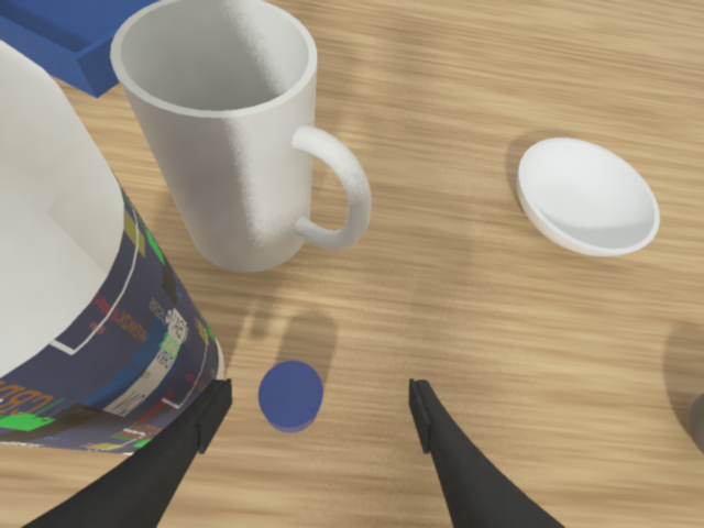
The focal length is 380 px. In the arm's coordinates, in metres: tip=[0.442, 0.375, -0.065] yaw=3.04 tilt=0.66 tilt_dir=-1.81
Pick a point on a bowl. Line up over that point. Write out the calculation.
Bowl: pixel (586, 198)
Going straight down, the gripper lands at: (319, 393)
Gap right in the image ~ 0.185 m
Gap up in the image ~ 0.140 m
Image right, in the arm's axes = (cos(yaw), sin(yaw)) = (cos(3.04), sin(3.04)) = (-0.995, 0.101)
Image up, in the arm's axes = (-sin(yaw), cos(yaw)) = (-0.101, -0.995)
Move = gap right * image right + gap up * image up = 0.185 * (-0.995, 0.101) + 0.140 * (-0.101, -0.995) = (-0.198, -0.121) m
Target = tip + move = (0.442, 0.375) + (-0.198, -0.121) = (0.244, 0.254) m
Length of the move = sqrt((-0.198)**2 + (-0.121)**2) = 0.232 m
Lined up before the move (within 0.02 m)? 0.232 >= 0.02, so no
